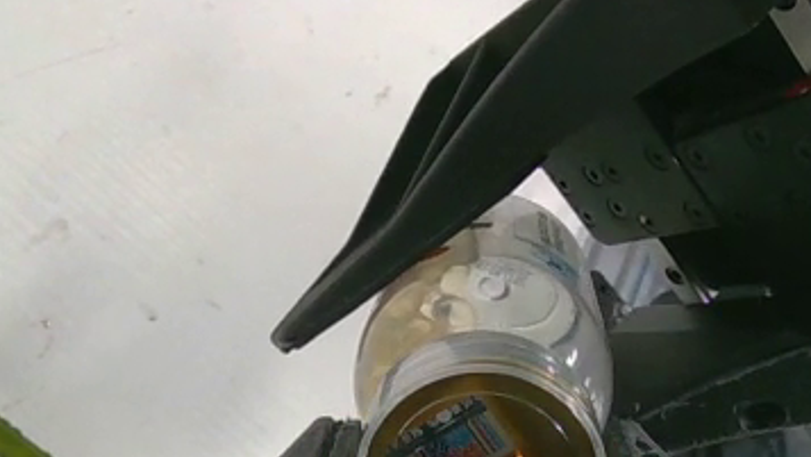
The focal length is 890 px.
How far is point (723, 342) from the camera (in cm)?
18.4
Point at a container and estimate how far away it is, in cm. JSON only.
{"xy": [482, 367], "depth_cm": 13.6}
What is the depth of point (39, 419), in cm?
32.9
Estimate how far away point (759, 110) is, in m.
0.157
